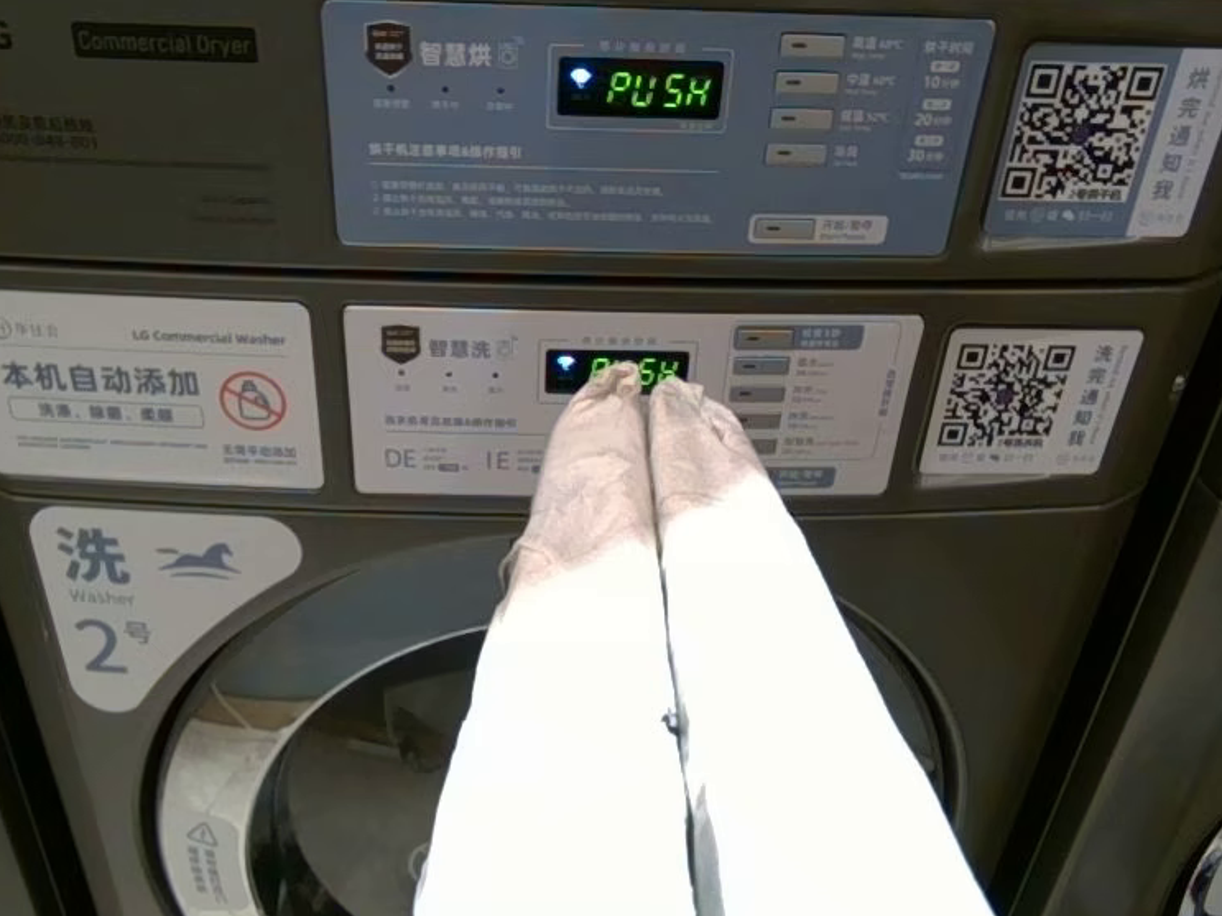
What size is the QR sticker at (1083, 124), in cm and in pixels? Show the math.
Physical size ≈ 5.9 cm
Edges: (1066, 201), (1097, 63)
Size in pixels = √((1097 − 1066)² + (201 − 63)²) = 141 px
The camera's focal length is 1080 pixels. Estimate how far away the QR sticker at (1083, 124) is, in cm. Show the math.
Depth = focal length × physical size ÷ size in pixels = 1080 × 5.9 ÷ 141 = 45.2 cm
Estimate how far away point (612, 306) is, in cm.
50.5
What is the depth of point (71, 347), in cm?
51.3
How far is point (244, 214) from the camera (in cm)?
47.6
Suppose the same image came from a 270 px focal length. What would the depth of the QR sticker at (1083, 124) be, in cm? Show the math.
Depth = focal length × physical size ÷ size in pixels = 270 × 5.9 ÷ 141 = 11.3 cm
